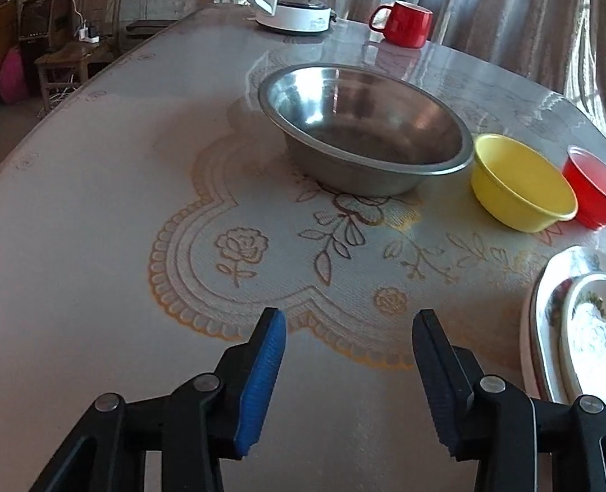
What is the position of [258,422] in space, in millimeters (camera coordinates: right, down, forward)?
(-13, 45, 81)

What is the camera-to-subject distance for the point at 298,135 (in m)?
0.207

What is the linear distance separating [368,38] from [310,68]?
15.79 inches

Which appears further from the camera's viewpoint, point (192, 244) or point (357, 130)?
point (357, 130)

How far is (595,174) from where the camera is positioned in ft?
1.003

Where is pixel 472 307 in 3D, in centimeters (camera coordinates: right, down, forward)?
(11.0, 4.2, 20.5)

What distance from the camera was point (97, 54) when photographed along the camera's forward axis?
146.0 centimetres

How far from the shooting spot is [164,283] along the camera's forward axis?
7.34 inches

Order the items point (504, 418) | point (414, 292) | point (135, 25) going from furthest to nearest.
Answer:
point (135, 25), point (414, 292), point (504, 418)

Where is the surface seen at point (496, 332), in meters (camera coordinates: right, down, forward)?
(0.122, 0.058, 0.192)

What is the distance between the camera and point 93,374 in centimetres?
14.4

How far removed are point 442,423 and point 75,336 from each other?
179 millimetres

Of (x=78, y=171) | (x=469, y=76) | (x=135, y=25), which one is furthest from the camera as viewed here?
(x=135, y=25)

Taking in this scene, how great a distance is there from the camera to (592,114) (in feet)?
4.263

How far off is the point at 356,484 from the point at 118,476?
0.117 metres

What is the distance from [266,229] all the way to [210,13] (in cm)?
59.6

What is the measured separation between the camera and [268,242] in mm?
217

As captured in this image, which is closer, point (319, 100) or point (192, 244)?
point (192, 244)

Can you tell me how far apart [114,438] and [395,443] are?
0.131 metres

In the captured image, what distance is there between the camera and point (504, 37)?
50.65 inches

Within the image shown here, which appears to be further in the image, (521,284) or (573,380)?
(521,284)

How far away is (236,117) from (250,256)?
16.6 cm

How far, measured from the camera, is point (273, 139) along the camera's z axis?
29.3cm
